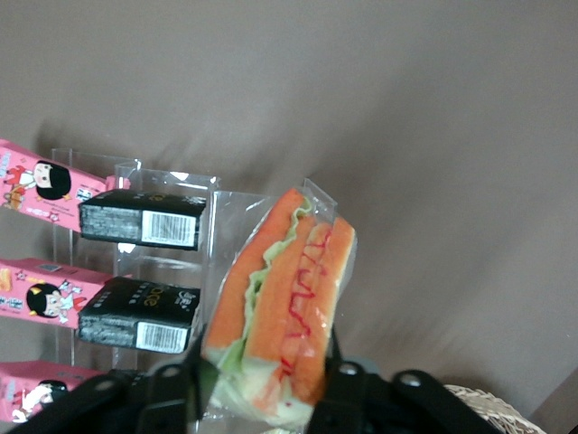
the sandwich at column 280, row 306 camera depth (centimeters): 13.6
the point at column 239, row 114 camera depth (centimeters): 34.1
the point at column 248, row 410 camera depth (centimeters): 12.5
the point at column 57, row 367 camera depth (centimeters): 34.1
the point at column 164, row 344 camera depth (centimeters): 23.3
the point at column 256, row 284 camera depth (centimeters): 14.8
